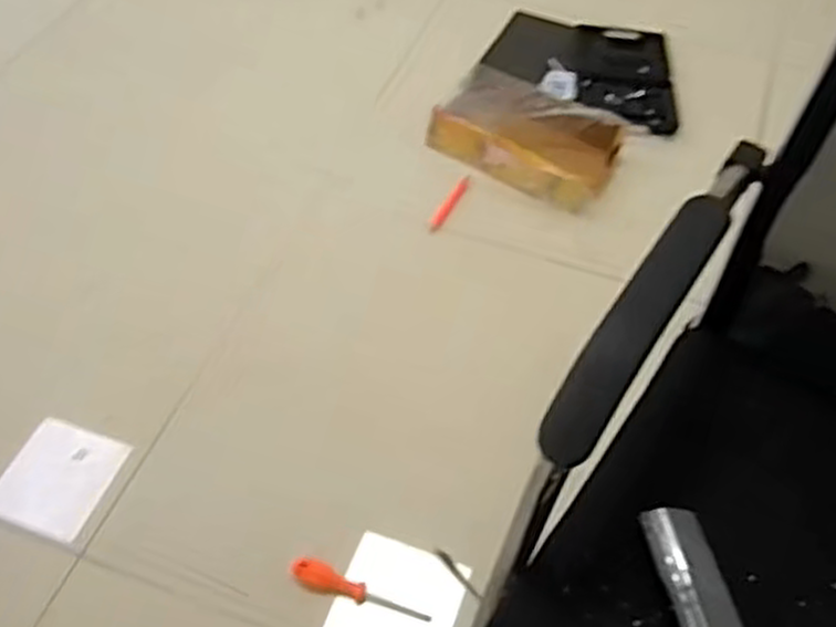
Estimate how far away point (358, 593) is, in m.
1.159
